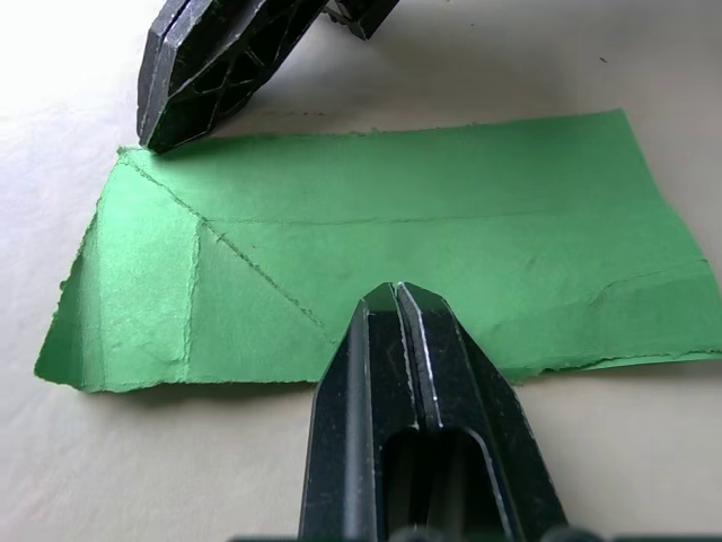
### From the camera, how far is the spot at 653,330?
~9.8 cm

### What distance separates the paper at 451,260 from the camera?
~10.6 cm

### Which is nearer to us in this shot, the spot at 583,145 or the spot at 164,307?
the spot at 164,307

